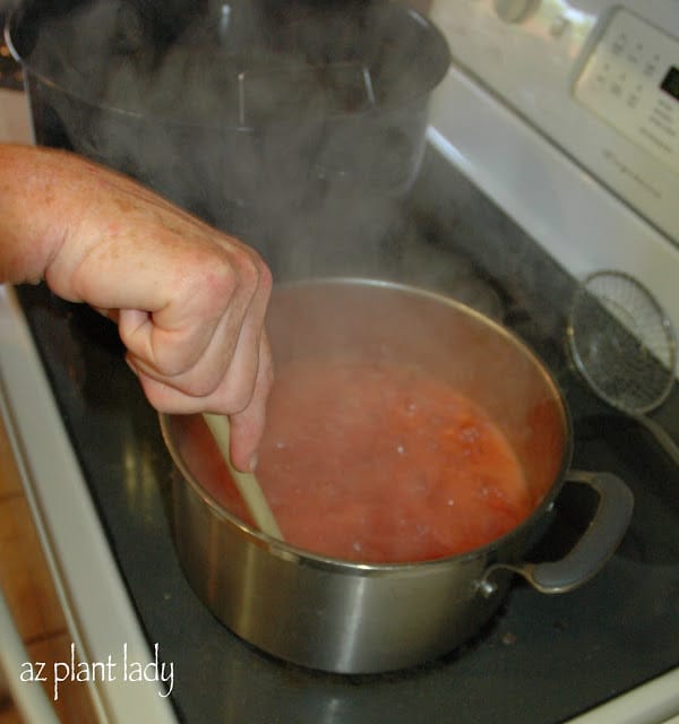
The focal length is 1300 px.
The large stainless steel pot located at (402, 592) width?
Looks like 24.3 cm.

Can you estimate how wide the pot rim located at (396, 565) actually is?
Approximately 20.0 cm.

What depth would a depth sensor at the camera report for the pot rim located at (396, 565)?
Looks like 71.1 cm.

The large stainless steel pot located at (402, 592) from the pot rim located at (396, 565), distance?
Somewhere around 3.0 cm.

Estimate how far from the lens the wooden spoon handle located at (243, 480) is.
77.8 cm, roughly.

